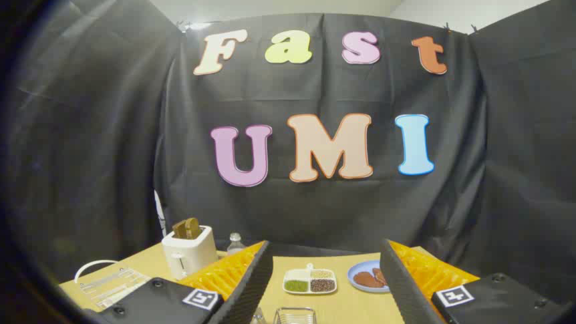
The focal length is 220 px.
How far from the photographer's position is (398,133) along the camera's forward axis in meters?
0.89

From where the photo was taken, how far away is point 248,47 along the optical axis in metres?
1.07

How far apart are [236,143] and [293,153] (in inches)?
10.83

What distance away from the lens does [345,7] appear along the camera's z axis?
2178 millimetres

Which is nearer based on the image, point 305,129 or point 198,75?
point 305,129

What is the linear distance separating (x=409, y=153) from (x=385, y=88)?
0.38m

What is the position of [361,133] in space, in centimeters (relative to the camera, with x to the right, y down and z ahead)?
(31.6, -14.4, 90.0)

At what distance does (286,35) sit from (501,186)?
1.47 meters

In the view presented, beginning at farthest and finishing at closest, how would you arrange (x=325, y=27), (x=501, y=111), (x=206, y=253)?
(x=325, y=27) > (x=501, y=111) > (x=206, y=253)

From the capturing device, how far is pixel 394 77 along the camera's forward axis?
0.92m

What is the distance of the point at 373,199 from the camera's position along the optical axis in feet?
2.81

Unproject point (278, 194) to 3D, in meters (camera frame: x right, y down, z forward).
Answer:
(-0.042, 0.159, 0.941)

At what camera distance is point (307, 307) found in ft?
1.48

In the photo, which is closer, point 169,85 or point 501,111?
point 501,111

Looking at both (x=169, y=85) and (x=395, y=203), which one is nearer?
(x=395, y=203)

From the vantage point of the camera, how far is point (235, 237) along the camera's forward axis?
0.57 metres

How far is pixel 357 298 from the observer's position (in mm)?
460

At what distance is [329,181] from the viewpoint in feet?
2.96

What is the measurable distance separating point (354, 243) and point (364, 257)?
140 mm

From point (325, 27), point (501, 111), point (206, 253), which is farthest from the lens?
point (325, 27)

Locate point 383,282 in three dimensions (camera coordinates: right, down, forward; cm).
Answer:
(25.8, 41.5, 50.5)

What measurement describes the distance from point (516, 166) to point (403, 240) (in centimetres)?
69.1

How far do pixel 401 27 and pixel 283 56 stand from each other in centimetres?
76.2
